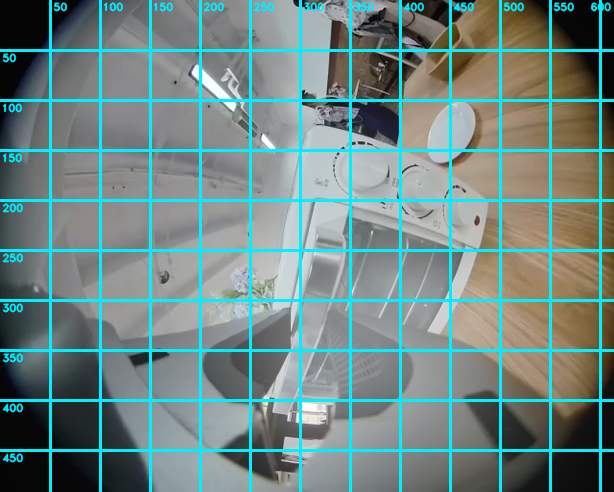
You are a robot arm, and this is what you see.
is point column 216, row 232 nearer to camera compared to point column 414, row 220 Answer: No
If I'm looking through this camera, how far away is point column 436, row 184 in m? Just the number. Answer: 0.10
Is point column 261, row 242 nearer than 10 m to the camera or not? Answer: Yes
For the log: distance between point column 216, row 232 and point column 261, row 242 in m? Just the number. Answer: 2.50
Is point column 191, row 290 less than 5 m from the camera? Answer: Yes
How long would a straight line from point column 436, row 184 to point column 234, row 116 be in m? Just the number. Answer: 3.43
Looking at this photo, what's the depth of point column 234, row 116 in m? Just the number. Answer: 2.06
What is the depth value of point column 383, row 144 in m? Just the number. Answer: 0.11
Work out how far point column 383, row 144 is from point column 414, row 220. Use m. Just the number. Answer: 0.08
